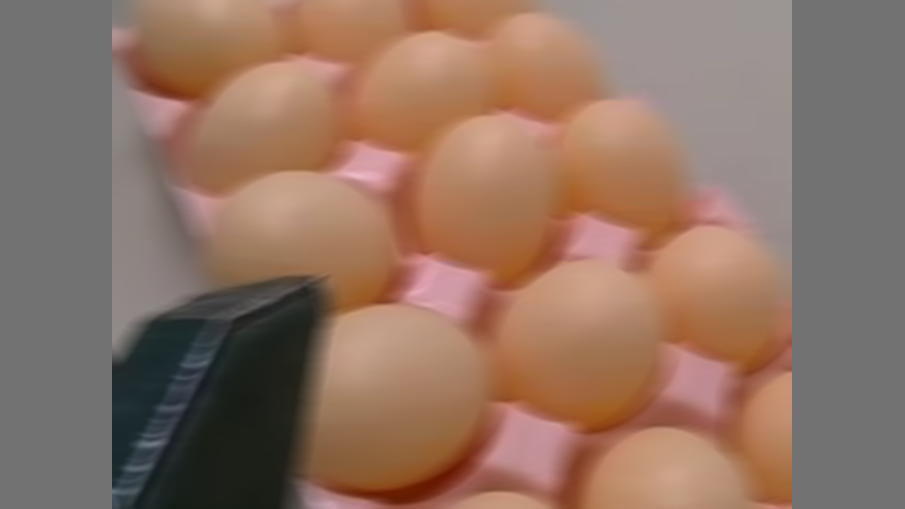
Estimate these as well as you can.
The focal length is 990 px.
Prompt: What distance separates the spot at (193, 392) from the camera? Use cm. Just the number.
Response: 7.0

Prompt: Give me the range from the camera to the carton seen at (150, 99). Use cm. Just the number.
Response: 28.9

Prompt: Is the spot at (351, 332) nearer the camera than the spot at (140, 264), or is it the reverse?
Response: spot at (351, 332)

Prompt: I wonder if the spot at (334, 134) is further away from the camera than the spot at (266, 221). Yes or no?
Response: yes

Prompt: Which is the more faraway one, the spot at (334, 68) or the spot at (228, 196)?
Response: spot at (334, 68)

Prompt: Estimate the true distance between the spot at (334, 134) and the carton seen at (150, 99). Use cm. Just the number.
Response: 5.2

